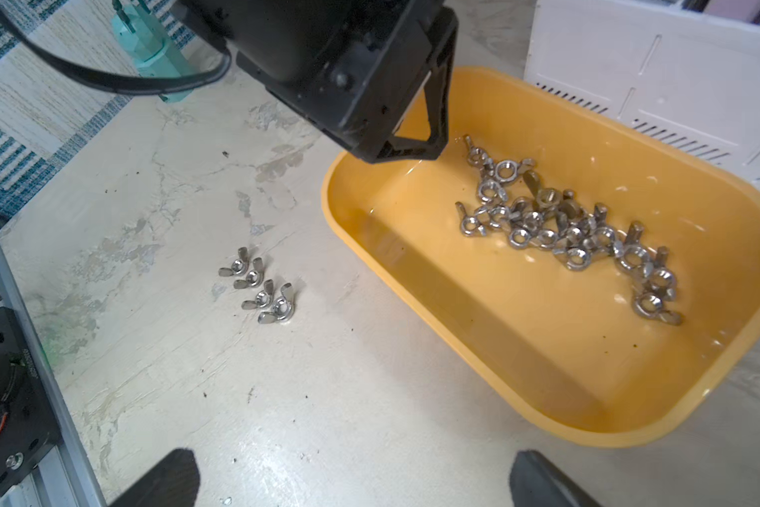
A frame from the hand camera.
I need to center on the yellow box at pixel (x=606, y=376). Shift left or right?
Right.
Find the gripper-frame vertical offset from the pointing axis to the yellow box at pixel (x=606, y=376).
Down: 0.061 m.
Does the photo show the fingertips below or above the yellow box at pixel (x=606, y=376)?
Below.
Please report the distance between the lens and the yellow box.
0.217 m.
